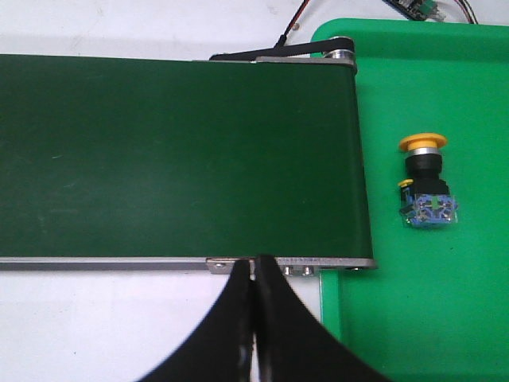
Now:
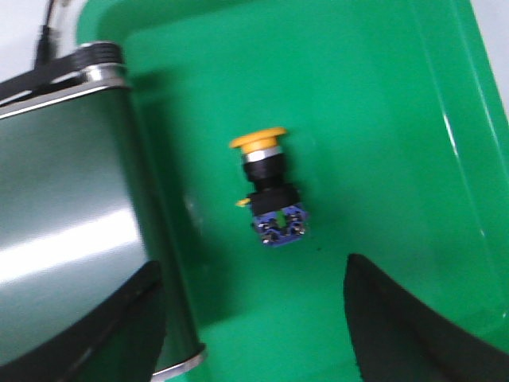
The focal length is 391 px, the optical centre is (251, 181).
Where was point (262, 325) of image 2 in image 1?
[392, 294]
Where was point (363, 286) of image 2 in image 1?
on the gripper
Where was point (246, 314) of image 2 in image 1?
[381, 281]
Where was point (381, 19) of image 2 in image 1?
out of view
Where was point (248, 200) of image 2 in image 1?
[411, 180]
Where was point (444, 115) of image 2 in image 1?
out of view
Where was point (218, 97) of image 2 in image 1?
[388, 113]
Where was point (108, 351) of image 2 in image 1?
on the gripper
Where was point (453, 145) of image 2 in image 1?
out of view
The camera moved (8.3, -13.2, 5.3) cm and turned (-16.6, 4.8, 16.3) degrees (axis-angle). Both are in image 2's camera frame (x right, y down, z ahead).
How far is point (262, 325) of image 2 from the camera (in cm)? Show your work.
Match in image 1: (392, 294)
Lens distortion: small
Corrected for the turn = (392, 294) rotated by (16.6, -4.8, -16.3) degrees = (362, 141)
Parallax in y = 141 - 325 = -184 px
Pixels from centre = 141 - 181 = -40 px
Depth = (focal length * move down - pixels from centre * move ahead) / parallax = (391 * (-13.2) - (-40) * 5.3) / (-184) = (-5161.2 - (-212)) / (-184) = -4949.2 / (-184) = 26.9 cm
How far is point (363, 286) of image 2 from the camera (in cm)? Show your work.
Match in image 1: it moves with the camera, so can't triangulate
Depth: about 9.7 cm
